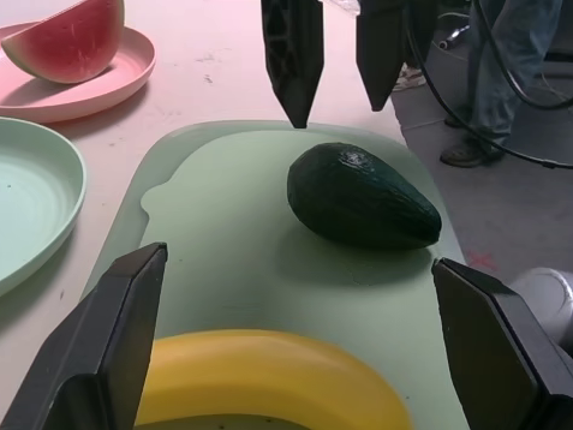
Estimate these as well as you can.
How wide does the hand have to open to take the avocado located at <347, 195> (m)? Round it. ~0.05 m
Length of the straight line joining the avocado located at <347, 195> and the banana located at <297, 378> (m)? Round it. ~0.11 m
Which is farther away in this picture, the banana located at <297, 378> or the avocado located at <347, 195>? The avocado
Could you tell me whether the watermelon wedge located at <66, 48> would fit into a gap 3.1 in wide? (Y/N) Y
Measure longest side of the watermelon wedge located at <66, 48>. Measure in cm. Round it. ~11 cm
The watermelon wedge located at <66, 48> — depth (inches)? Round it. ~17 in
